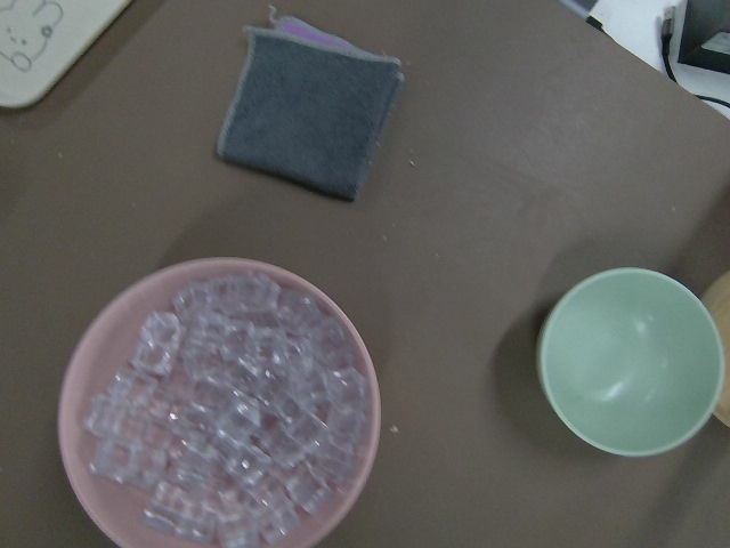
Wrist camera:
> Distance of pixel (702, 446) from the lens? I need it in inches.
16.9
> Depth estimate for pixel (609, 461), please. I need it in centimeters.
42.7
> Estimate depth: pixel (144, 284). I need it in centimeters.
33.2
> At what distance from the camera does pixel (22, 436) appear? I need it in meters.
0.415
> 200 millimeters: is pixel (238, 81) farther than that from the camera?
yep
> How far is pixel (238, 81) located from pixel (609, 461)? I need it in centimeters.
43.7
